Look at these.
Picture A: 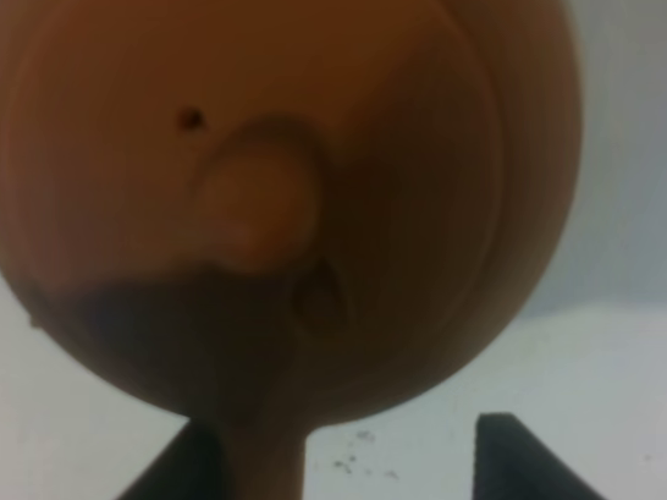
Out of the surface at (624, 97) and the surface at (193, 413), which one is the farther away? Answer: The surface at (624, 97).
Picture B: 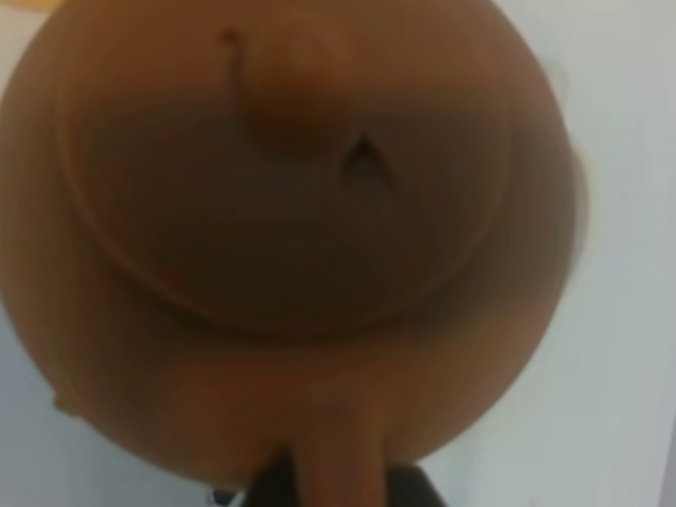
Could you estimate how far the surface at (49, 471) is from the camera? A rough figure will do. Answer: 205 mm.
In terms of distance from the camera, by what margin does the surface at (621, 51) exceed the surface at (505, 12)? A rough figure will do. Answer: 53 mm.
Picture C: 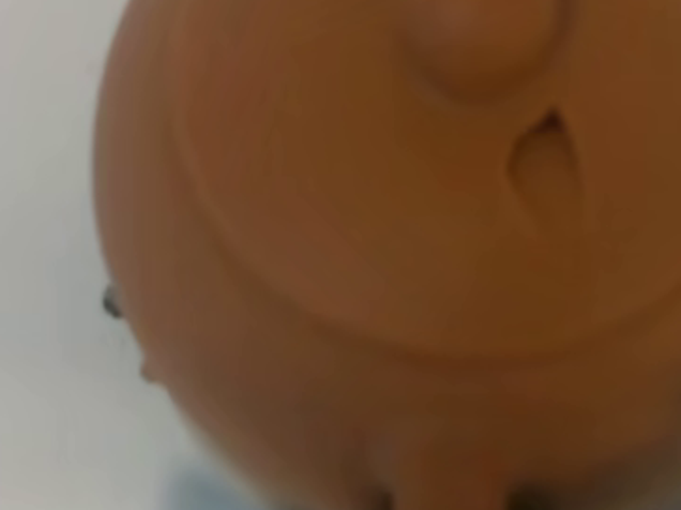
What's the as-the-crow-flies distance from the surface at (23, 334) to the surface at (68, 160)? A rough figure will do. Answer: 28 mm.
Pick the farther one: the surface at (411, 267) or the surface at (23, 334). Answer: The surface at (23, 334).
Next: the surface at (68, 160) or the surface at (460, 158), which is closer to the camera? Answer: The surface at (460, 158).
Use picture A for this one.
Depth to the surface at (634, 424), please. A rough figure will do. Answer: 176 mm.
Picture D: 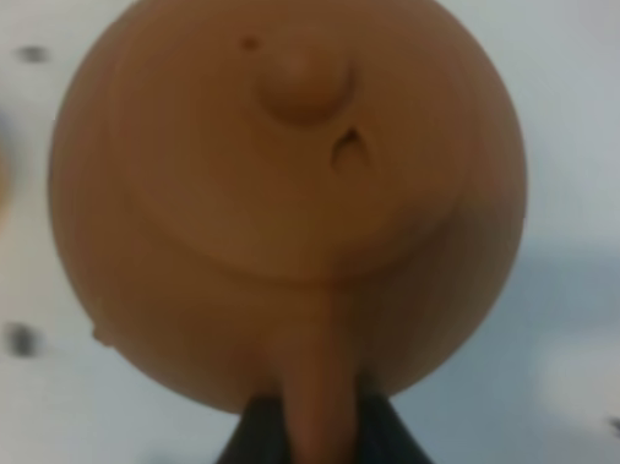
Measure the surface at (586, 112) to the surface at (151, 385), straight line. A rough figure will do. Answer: 212 mm.
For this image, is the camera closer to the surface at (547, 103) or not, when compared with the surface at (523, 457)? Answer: No.
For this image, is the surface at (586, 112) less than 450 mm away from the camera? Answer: Yes.
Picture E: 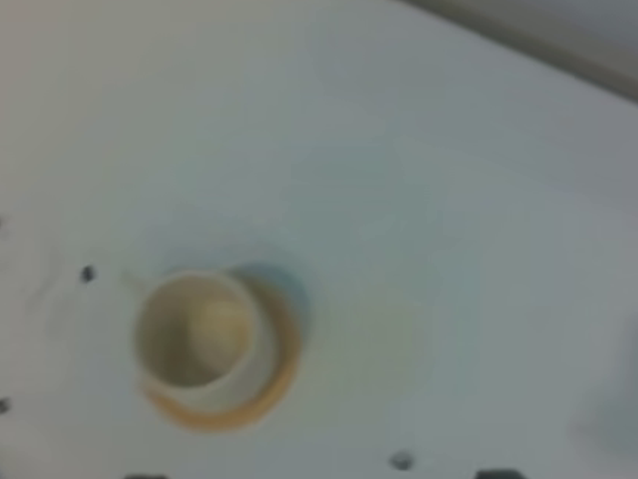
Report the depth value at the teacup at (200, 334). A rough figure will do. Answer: 395 mm.
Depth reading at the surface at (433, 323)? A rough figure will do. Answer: 385 mm.
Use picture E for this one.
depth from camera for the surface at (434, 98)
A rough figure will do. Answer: 426 mm.
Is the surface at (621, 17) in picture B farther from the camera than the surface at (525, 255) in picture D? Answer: Yes.
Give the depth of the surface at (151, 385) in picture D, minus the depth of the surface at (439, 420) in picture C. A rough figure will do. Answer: 125 mm.
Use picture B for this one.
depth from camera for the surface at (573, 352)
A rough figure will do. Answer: 356 mm.
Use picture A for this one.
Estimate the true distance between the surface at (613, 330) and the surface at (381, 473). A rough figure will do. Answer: 63 mm.
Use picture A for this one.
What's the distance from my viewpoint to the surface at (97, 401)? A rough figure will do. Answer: 172 mm.
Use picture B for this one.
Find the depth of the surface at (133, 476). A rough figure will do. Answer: 222 mm.
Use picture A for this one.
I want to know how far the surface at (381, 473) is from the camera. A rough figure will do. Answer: 179 mm.
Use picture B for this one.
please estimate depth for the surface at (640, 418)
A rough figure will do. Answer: 402 mm.
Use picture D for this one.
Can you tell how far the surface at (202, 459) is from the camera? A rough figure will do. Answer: 245 mm.
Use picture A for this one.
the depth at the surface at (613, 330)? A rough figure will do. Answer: 168 mm.
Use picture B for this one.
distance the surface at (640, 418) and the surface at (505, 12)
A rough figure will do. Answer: 200 mm.
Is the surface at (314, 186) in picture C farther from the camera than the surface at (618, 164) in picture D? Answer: No.
